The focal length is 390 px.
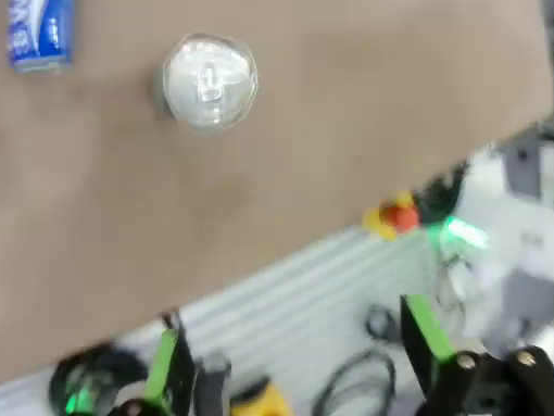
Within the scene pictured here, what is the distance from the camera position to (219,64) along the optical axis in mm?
204

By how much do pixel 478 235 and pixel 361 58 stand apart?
39.1 centimetres

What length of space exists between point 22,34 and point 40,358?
0.291 metres

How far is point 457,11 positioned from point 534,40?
0.231 m

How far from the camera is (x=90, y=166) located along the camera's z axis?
0.305m

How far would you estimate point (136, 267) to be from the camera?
0.342 metres

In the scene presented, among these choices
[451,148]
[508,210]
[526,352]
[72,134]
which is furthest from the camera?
[508,210]

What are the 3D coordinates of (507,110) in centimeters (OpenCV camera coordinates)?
(36.0, -15.0, 52.7)

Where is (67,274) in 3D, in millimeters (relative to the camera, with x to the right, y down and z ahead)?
(-187, 60, 315)

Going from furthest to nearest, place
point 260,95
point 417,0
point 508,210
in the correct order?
point 508,210 > point 417,0 > point 260,95

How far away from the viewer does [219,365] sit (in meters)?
0.515

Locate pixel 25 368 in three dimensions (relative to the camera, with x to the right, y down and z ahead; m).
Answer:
(-0.247, 0.160, 0.309)

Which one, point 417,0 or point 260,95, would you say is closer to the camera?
point 260,95

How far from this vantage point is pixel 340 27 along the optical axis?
0.375 m

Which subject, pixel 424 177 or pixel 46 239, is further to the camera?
pixel 424 177

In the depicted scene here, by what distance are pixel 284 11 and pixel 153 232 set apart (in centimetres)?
24.2

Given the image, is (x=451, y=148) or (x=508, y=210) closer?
(x=451, y=148)

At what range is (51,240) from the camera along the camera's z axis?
30.3cm

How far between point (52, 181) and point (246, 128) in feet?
0.591

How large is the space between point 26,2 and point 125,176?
0.168 metres

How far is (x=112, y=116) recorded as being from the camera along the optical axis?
0.304 meters

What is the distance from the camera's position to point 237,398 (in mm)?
566

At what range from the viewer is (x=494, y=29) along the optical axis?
18.98 inches
